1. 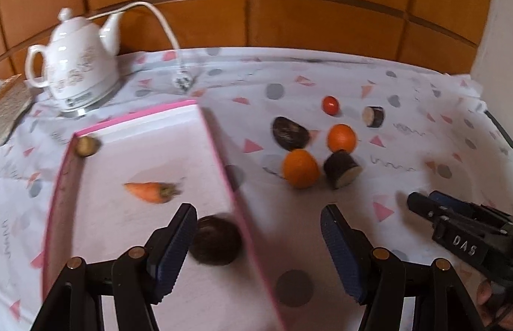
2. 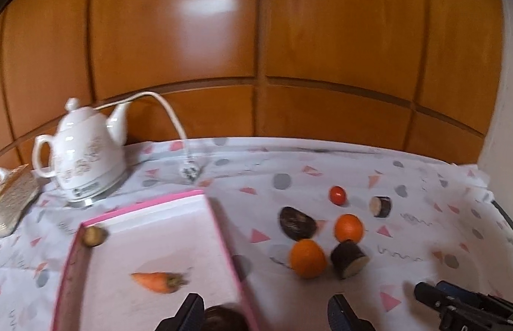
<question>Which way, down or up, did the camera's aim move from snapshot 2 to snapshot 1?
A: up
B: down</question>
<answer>B</answer>
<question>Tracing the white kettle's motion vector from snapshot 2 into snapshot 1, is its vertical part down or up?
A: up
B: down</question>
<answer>A</answer>
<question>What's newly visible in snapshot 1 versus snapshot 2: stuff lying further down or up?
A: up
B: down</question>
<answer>B</answer>
